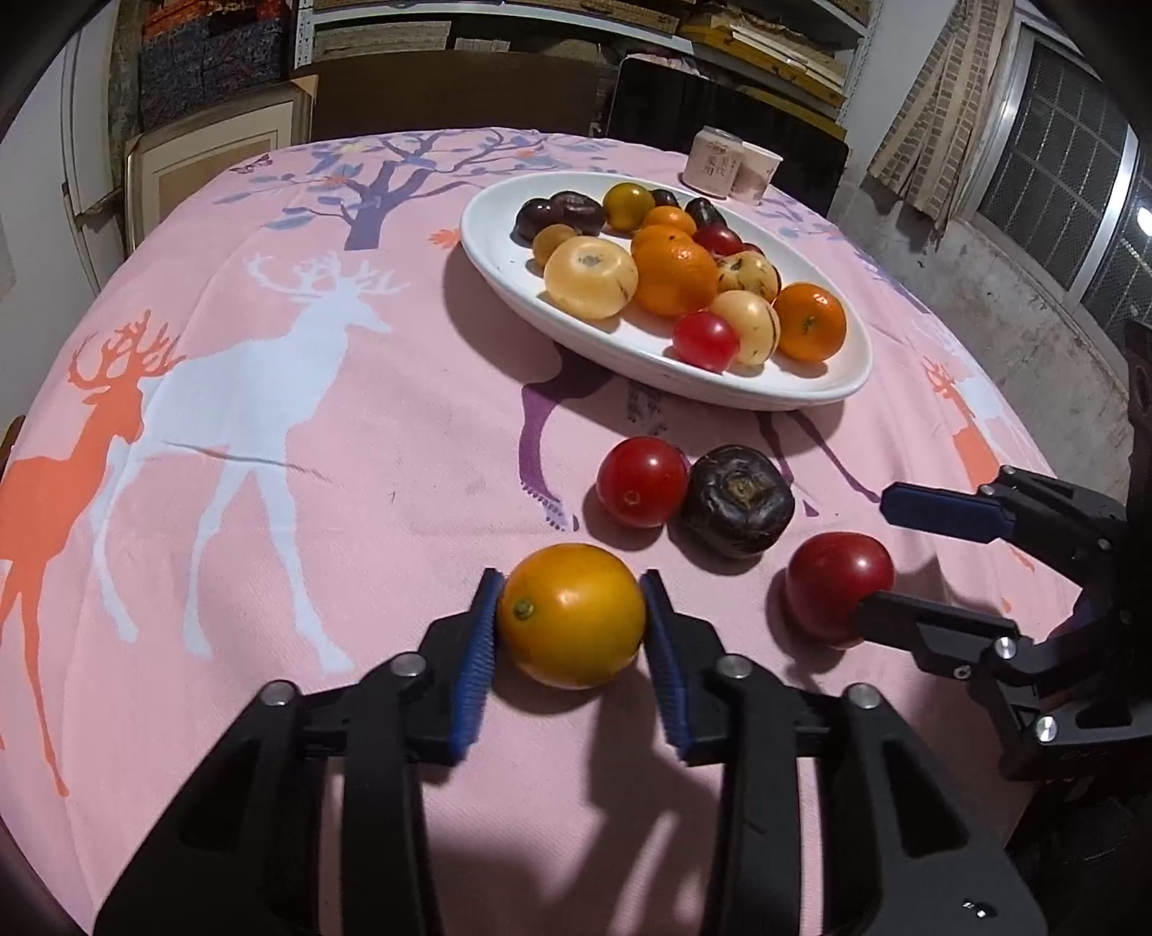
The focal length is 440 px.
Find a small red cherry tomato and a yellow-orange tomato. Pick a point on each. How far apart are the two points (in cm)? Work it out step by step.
Small red cherry tomato: at (643, 481), depth ≈ 13.2 cm
Yellow-orange tomato: at (573, 625), depth ≈ 9.4 cm
Gap in the image plane ≈ 3.8 cm
Depth gap = 13.2 - 9.4 = 3.8 cm
Straight-line distance = sqrt(gap in the image plane^2 + depth gap^2) = sqrt(3.8^2 + 3.8^2) = 5.4 cm
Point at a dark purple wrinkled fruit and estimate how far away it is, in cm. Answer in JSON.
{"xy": [739, 501], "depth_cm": 13.9}
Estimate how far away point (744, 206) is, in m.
0.48
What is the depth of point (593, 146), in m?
0.49
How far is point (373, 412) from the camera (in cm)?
15.4
